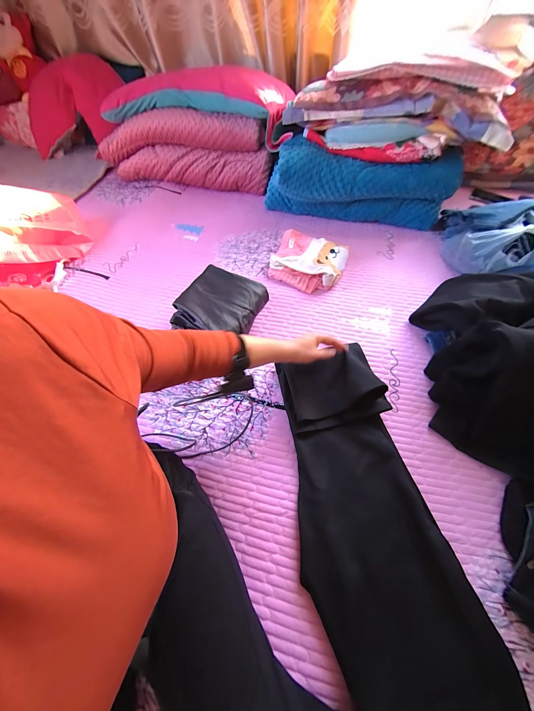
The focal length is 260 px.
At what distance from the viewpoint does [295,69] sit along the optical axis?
1038 millimetres

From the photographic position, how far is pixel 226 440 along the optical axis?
22.55 inches

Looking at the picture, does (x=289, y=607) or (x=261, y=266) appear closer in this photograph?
(x=289, y=607)

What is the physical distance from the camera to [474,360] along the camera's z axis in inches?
20.90

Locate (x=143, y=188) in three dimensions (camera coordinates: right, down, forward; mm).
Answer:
(-553, -746, 1143)

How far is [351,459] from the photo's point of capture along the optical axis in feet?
1.705

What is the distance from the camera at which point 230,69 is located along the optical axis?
35.97 inches

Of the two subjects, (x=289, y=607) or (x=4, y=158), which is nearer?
(x=289, y=607)

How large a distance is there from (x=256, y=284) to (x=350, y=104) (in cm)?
69.0

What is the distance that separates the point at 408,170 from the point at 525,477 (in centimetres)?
90.8

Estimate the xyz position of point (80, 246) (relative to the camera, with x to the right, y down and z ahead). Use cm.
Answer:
(-64.0, -37.7, 87.9)

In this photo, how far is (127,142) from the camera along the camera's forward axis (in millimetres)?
1069

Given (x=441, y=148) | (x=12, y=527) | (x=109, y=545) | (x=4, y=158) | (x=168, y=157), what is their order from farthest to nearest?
(x=4, y=158) > (x=168, y=157) > (x=441, y=148) > (x=109, y=545) > (x=12, y=527)

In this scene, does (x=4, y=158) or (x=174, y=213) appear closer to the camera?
(x=174, y=213)

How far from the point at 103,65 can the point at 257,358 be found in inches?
60.13

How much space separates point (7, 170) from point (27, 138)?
20.9 cm

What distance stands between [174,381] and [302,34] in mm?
1361

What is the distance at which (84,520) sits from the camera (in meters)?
0.177

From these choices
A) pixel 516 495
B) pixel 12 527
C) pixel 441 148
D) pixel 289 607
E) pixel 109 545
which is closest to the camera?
pixel 12 527

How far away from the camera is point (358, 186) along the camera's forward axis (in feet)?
2.851

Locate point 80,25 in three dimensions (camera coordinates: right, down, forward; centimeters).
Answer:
(-78.2, -138.6, 107.2)

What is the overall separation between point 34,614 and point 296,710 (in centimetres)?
41.3

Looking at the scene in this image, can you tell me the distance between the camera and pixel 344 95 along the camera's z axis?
801 millimetres
